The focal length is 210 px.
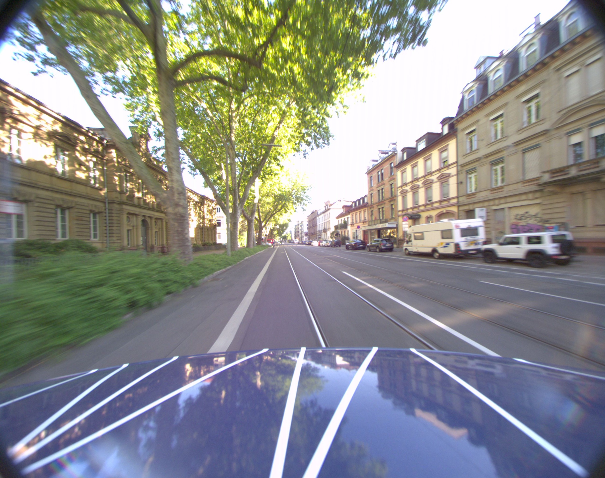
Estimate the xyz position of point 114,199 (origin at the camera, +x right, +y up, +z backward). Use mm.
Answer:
(-16305, 3641, -18334)

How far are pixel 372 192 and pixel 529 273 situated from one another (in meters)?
32.6

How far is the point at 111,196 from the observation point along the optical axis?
18195 mm

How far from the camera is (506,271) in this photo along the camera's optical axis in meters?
10.6

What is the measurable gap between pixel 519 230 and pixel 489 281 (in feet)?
41.8

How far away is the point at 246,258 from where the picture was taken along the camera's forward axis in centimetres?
1908

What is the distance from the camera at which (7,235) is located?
1151cm

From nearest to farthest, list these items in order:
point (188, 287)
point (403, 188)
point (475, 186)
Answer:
point (188, 287)
point (475, 186)
point (403, 188)

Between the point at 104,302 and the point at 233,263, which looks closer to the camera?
the point at 104,302

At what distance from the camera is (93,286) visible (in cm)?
435

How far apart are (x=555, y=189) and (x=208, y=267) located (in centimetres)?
2125

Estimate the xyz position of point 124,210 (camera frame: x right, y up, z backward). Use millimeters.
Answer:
(-16072, 2730, -19022)

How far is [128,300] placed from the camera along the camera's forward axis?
182 inches

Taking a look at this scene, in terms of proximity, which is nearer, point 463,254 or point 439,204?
point 463,254

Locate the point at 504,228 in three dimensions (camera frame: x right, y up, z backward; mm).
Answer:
(16445, 1061, -17391)

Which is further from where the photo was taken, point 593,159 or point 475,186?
point 475,186

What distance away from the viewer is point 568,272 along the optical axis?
9.60 metres

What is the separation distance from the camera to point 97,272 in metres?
5.08

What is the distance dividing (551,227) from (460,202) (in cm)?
787

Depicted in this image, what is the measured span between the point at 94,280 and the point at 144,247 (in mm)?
22345

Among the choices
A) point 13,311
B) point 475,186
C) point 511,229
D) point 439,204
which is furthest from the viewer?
point 439,204

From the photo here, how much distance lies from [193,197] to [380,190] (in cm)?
3277

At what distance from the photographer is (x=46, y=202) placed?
531 inches
